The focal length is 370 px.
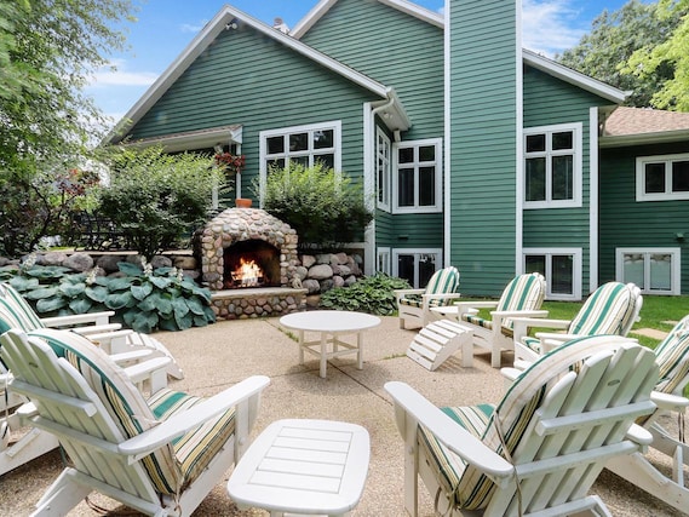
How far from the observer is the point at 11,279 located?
17.3 feet

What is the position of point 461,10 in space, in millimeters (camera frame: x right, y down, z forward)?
(2754, -5818, 8615)

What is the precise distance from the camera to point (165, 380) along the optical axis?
264 cm

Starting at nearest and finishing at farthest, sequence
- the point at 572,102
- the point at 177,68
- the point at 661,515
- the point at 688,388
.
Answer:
the point at 661,515 → the point at 688,388 → the point at 572,102 → the point at 177,68

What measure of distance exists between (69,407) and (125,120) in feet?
35.3

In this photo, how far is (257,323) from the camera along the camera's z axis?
6.02 metres

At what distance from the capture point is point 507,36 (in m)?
8.27

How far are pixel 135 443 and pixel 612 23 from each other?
30.5 m

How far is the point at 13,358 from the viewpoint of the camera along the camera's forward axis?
1.37 metres

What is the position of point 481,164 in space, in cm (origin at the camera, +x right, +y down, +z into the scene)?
(320, -221, 859)

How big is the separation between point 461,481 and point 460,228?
7.91 metres

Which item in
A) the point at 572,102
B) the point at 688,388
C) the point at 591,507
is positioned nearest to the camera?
the point at 591,507

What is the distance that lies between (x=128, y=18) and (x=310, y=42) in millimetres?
4611

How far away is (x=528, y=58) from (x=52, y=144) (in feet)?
33.1

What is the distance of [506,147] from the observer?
838 centimetres

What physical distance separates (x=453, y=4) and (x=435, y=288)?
7.20 m

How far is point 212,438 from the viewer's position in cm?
163

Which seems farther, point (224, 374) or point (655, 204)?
point (655, 204)

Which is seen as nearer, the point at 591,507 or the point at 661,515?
the point at 591,507

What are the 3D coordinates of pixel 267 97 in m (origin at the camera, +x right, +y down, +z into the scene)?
(-1.91, -3.98, 9.15)

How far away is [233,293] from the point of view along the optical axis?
630 cm

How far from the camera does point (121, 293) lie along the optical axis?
539 centimetres
